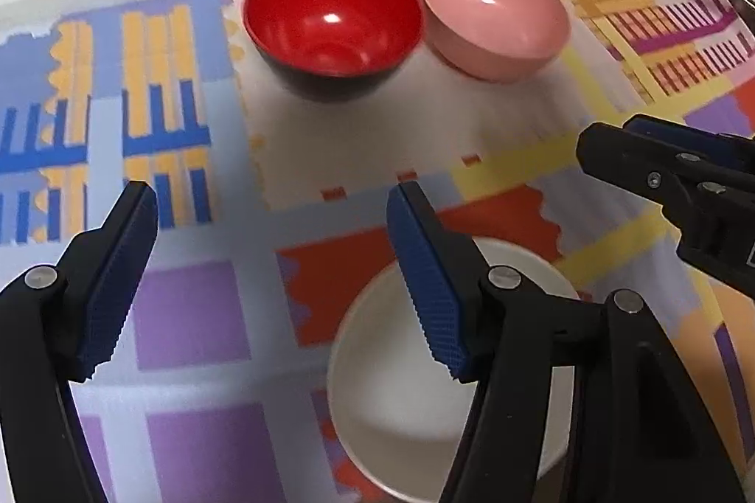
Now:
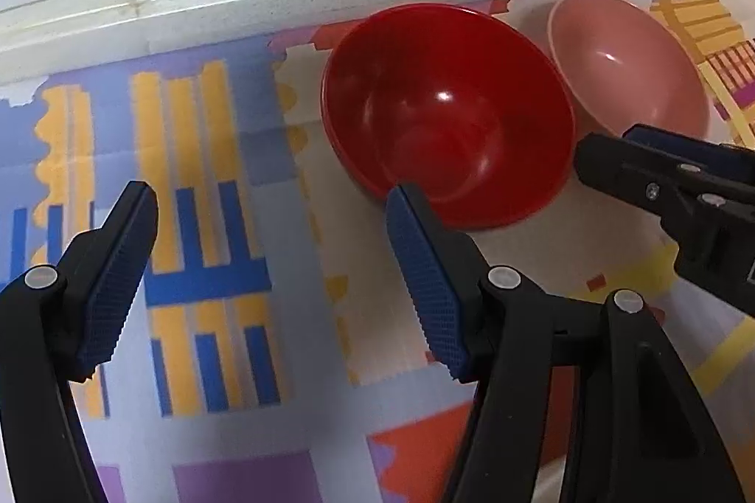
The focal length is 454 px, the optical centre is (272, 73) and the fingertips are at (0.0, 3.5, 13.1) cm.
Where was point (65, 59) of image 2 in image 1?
[75, 3]
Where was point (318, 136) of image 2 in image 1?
[250, 51]
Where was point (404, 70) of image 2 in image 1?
[303, 0]
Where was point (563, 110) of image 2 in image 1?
[414, 16]
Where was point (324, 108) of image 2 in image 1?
[247, 25]
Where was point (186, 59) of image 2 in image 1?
[161, 3]
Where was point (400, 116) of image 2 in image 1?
[303, 31]
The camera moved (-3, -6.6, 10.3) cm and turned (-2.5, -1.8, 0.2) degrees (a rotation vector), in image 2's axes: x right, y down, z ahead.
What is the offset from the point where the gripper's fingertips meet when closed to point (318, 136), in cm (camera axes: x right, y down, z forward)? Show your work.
Match in image 1: (250, 51)
Lens distortion: small
With the camera's turn undone = (250, 51) rotated by (2.5, 1.8, -0.2) degrees = (264, 31)
Shift in y = 31 - 136 = -105 px
Pixels from centre = 31 - 73 = -42 px
Depth = (focal length * move down - pixels from centre * move ahead) / shift = (454 * (-6.6) - (-42) * 10.3) / (-105) = (-2996.4 - (-432.6)) / (-105) = -2563.8 / (-105) = 24.4 cm
Right of the camera = (x - centre x) * depth / focal length = (318 - 272) * 24.4 / 454 = 2.5 cm
Down from the camera = (y - centre y) * depth / focal length = (136 - 73) * 24.4 / 454 = 3.4 cm
From the fingertips = (right, down, depth) - fingertips = (2.5, 3.4, 24.4) - (0.0, 3.5, 13.1) = (2.5, -0.1, 11.3) cm
Between the fingers? no
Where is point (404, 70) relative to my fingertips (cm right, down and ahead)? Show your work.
Match in image 1: (303, 0)
Lens distortion: small
With the camera's turn undone = (303, 0) rotated by (2.5, 1.8, -0.2) degrees = (317, -21)
Shift in y = -21 - 70 = -91 px
Pixels from centre = -21 - 73 = -94 px
Depth = (focal length * move down - pixels from centre * move ahead) / shift = (454 * (-6.6) - (-94) * 10.3) / (-91) = (-2996.4 - (-968.2)) / (-91) = -2028.2 / (-91) = 22.3 cm
Right of the camera ≈ 6.7 cm
Down from the camera ≈ -0.1 cm
From the fingertips = (right, down, depth) - fingertips = (6.7, -0.1, 22.3) - (0.0, 3.5, 13.1) = (6.7, -3.6, 9.2) cm
Between the fingers? no
